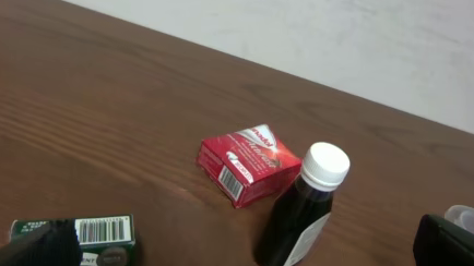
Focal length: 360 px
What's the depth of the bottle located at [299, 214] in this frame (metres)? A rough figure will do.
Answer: 0.26 metres.
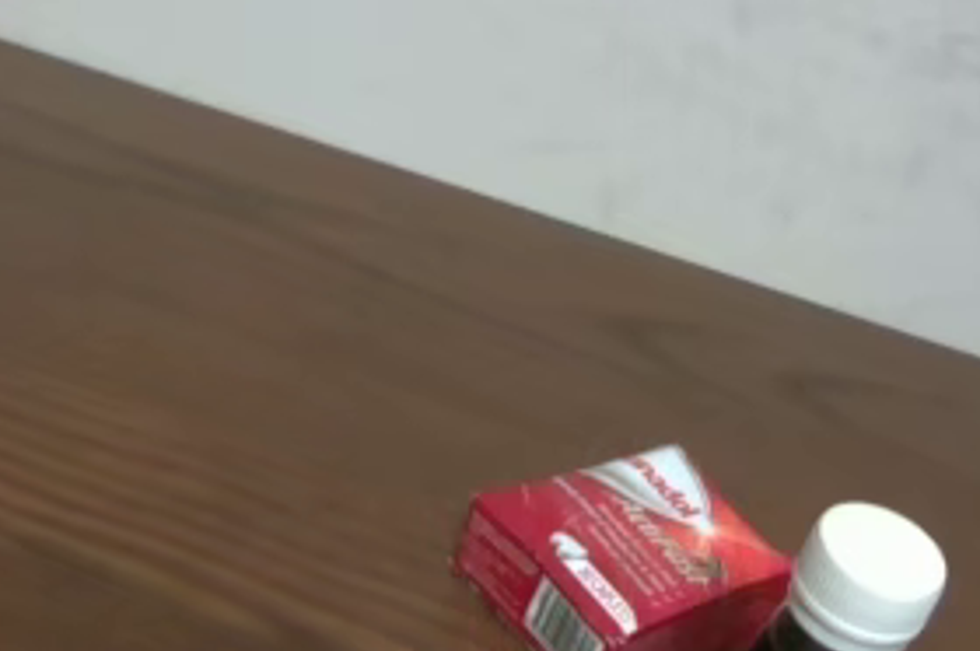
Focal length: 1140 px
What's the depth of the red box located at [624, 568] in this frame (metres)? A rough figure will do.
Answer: 0.33 metres.
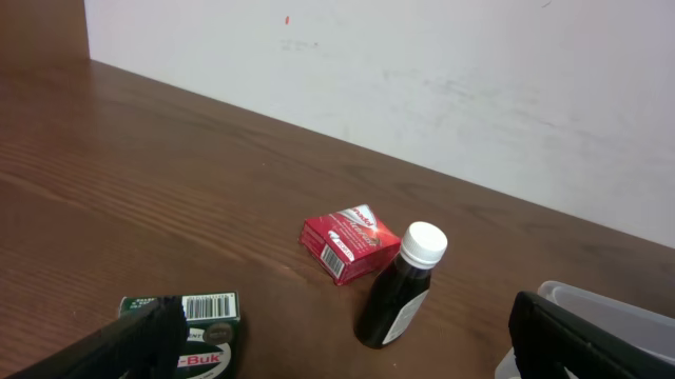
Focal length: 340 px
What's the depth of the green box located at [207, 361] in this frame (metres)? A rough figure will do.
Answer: 0.22 metres.
